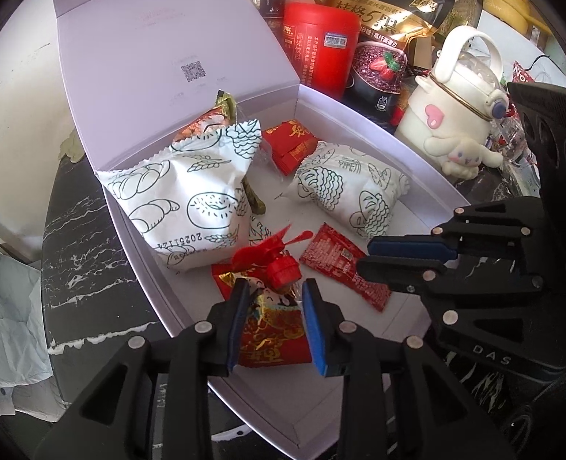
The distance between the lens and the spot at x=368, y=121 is 18 cm.
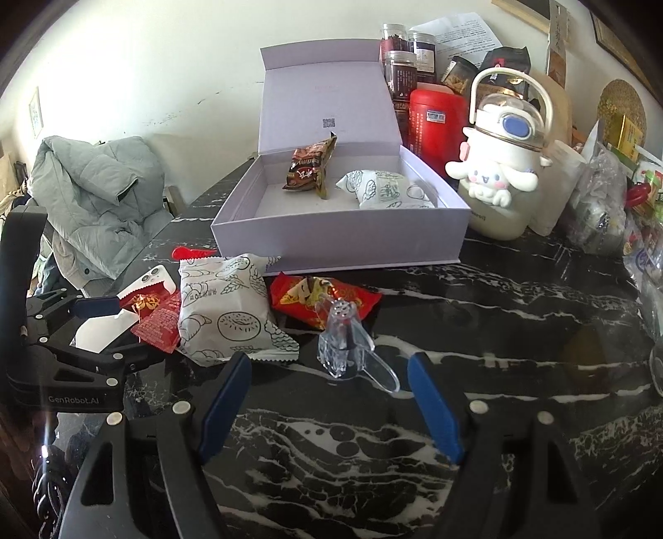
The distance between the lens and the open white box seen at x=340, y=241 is 21 cm.
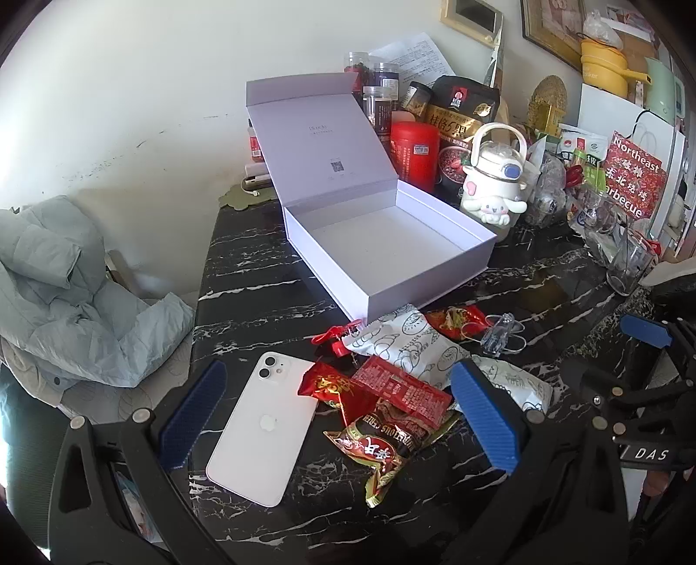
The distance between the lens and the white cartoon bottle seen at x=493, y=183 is 33 cm.
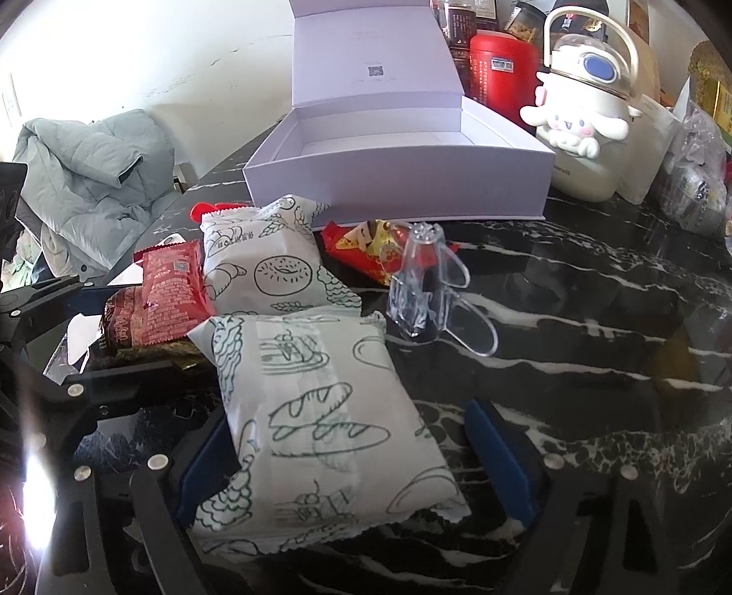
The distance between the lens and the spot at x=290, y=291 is 14 cm.
